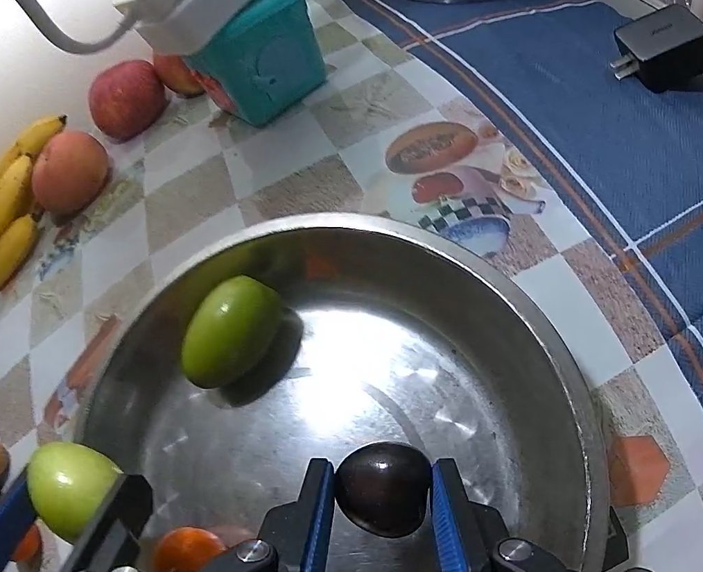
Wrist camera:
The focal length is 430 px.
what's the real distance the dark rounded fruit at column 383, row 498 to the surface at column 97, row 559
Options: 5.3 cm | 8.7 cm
8.7 cm
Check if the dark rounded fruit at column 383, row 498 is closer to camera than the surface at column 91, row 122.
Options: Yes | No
Yes
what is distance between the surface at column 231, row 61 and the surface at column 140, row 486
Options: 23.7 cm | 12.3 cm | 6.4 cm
23.7 cm
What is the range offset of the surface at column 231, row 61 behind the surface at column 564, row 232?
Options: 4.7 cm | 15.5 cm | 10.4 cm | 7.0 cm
4.7 cm
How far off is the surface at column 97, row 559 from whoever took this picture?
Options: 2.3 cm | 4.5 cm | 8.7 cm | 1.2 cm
8.7 cm
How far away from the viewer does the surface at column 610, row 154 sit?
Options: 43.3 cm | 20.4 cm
20.4 cm
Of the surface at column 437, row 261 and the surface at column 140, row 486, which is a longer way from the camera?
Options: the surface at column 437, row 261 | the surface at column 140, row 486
the surface at column 437, row 261
